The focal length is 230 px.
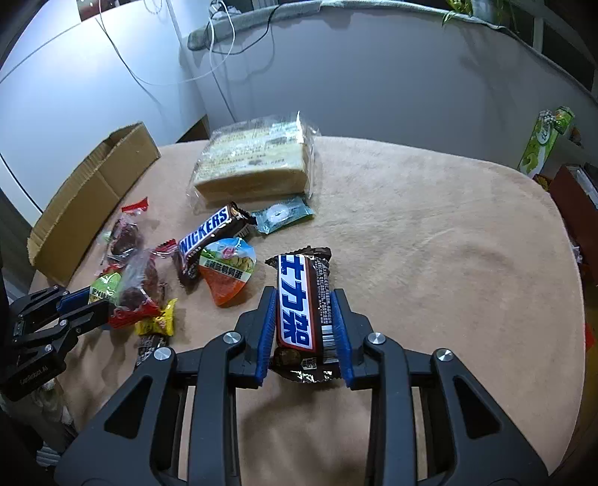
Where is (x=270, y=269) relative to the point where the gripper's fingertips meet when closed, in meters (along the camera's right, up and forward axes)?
(-0.022, 0.013, 0.030)

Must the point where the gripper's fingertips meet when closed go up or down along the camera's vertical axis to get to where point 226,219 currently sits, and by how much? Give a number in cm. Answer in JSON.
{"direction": "up", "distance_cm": 4.9}

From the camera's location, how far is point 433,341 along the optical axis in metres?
0.112

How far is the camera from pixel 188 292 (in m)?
0.156

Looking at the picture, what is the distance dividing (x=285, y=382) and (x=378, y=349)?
0.234 feet

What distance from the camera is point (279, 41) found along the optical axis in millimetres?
447

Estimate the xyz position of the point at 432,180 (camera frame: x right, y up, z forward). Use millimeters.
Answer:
(122, 52, 185)

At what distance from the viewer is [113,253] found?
0.545ft

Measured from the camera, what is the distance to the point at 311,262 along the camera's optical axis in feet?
0.415

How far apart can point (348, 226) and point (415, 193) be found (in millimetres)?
70

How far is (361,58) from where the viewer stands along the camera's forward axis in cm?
43.5

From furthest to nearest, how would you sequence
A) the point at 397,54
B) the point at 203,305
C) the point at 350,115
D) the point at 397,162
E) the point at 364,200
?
the point at 350,115, the point at 397,54, the point at 397,162, the point at 364,200, the point at 203,305

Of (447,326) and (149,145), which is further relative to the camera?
(149,145)

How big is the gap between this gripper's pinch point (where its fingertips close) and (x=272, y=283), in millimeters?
31

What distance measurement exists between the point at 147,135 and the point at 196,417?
0.349m

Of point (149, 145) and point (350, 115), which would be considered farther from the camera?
point (350, 115)

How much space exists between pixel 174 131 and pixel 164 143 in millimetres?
59

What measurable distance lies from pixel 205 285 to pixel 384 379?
14.0 centimetres

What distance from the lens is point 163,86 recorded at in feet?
1.599

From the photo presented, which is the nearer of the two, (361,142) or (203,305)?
(203,305)

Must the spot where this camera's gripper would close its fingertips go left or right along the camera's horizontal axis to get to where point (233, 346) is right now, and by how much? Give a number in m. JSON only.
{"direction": "left", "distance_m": 0.025}

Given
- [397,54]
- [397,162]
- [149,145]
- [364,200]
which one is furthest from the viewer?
[397,54]

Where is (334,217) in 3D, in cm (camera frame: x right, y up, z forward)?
(2.6, 1.5, 17.7)

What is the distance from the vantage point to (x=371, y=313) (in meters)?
0.130

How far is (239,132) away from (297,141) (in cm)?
6.9

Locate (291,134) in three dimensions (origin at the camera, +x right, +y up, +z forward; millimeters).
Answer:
(-8, 93, 196)

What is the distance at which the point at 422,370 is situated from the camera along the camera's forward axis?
2.40 inches
